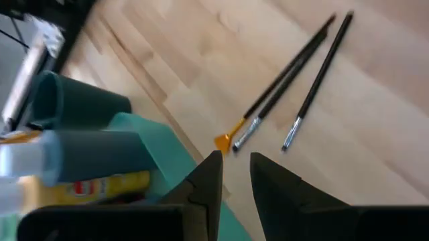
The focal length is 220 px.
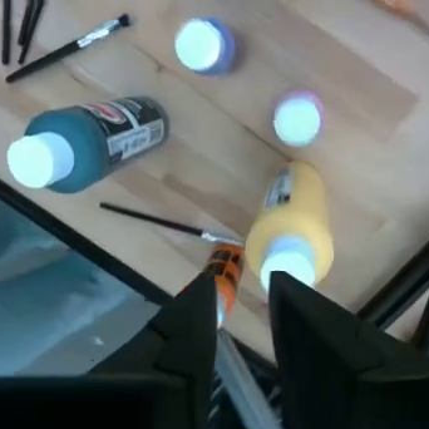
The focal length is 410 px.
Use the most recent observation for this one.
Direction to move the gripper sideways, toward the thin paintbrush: left.
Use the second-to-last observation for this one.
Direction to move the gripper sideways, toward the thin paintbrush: right.
